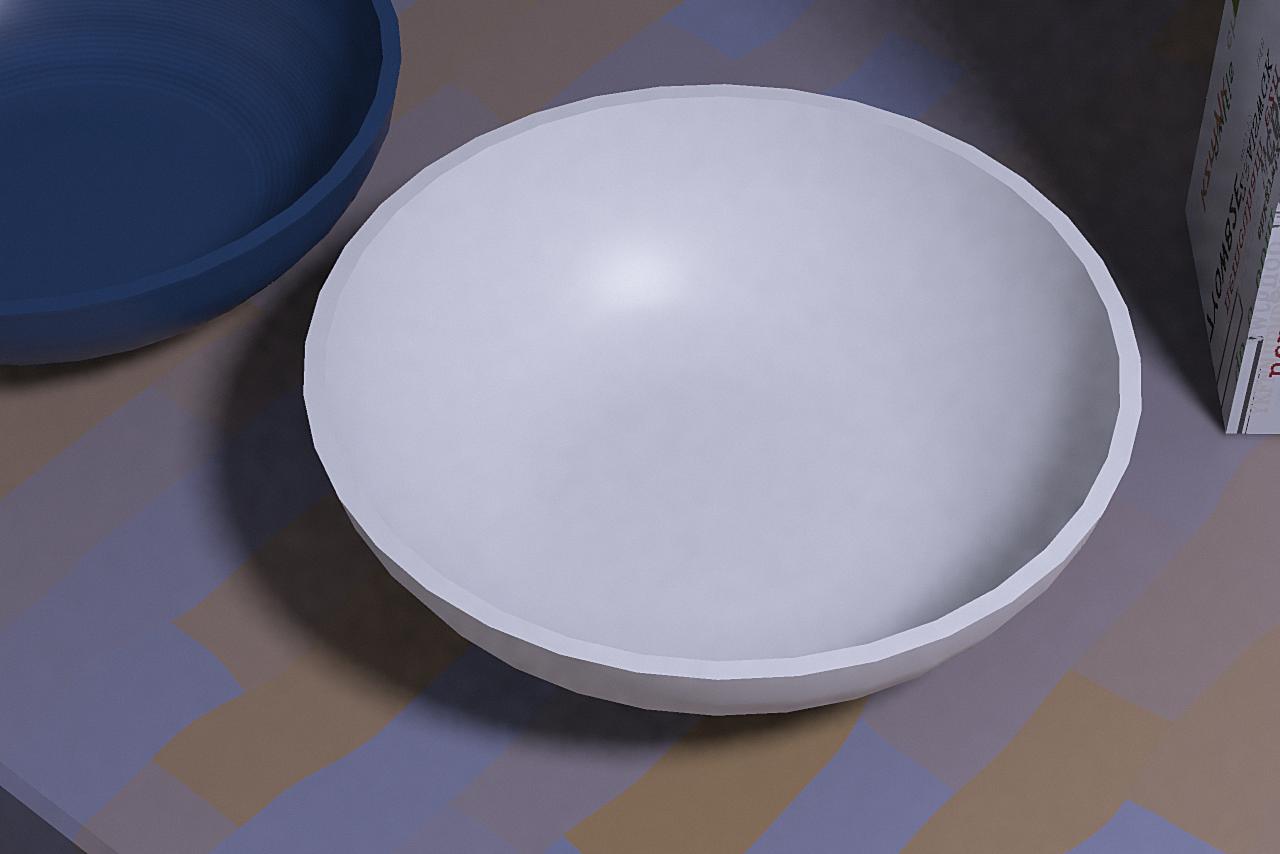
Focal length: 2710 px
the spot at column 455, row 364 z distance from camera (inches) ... 16.4
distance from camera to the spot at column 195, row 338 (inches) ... 17.3
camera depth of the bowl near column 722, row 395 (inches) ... 16.7
